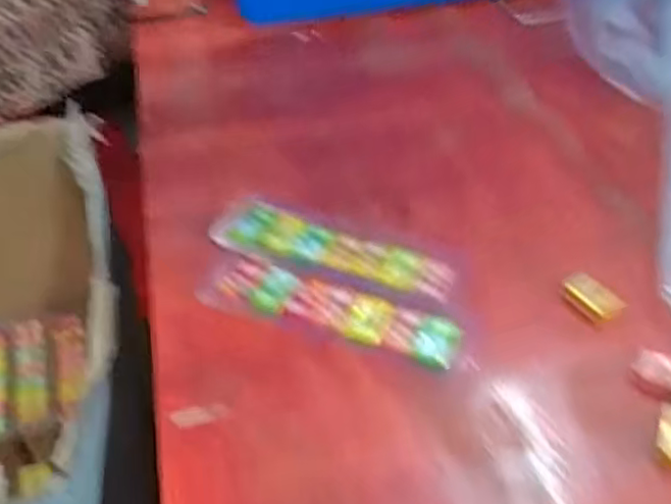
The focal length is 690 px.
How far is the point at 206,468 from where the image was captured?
0.947ft

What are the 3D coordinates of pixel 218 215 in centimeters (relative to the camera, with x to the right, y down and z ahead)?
(-6.8, -2.1, 40.6)

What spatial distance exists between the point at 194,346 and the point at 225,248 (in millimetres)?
66

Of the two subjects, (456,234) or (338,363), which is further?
(456,234)

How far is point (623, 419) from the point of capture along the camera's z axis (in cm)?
29.9

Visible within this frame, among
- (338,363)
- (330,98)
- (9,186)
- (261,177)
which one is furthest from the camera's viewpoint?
(9,186)

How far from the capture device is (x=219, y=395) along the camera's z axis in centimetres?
31.1

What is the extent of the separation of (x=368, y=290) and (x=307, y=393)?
6.5 cm

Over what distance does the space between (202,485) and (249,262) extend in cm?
12.1

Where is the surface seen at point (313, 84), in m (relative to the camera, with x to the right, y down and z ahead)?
(-0.017, -0.130, 0.540)

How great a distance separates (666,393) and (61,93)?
0.789 metres

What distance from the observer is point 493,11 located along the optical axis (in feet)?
1.992

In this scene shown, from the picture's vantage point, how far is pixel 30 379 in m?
0.667

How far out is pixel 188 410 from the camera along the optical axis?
1.004 feet

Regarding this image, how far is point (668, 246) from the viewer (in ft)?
1.175

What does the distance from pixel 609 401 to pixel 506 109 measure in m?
0.244

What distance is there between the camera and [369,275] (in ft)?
1.170

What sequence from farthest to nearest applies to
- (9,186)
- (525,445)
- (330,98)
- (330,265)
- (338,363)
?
1. (9,186)
2. (330,98)
3. (330,265)
4. (338,363)
5. (525,445)

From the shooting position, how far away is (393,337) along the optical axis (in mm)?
329

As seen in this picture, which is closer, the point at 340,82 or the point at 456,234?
the point at 456,234

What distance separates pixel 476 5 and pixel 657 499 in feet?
1.530

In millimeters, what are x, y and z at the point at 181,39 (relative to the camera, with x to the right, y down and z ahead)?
(-128, -177, 577)

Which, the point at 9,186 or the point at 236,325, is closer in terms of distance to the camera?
the point at 236,325
